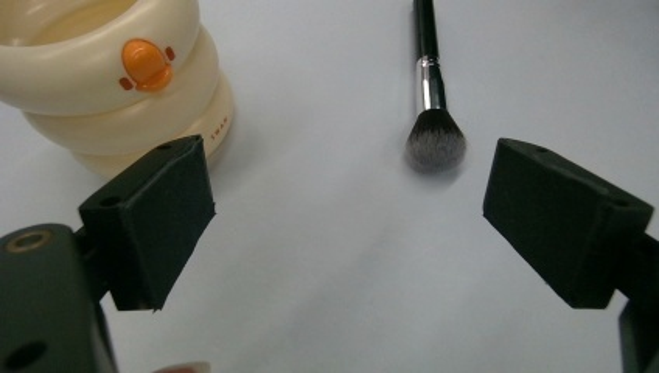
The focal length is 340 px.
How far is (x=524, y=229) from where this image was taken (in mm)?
85

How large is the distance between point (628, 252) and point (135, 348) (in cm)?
19.9

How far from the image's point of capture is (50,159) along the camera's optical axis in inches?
8.70

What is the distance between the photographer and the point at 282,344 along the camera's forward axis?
16.9cm

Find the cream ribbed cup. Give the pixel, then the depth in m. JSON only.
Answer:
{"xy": [108, 76], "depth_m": 0.134}

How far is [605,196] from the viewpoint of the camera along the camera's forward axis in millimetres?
65

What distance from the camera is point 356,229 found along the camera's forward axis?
0.646 ft

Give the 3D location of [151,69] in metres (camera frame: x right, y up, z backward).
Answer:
(-0.075, 0.049, -0.141)

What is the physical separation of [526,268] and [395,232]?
0.074 meters

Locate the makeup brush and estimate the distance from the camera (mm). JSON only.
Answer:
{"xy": [429, 86], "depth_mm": 224}

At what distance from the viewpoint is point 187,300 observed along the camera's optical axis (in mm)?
179

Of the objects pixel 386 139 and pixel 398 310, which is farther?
pixel 386 139

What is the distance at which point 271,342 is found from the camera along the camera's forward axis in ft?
0.556

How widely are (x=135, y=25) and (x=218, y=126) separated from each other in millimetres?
75

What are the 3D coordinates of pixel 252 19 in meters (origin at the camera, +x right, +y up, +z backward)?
(-0.065, 0.141, -0.282)

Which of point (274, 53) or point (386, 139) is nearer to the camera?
point (386, 139)

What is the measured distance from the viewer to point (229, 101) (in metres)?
0.214

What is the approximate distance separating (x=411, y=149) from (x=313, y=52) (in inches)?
4.70

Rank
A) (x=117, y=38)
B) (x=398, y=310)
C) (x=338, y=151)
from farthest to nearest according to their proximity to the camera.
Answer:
1. (x=338, y=151)
2. (x=398, y=310)
3. (x=117, y=38)
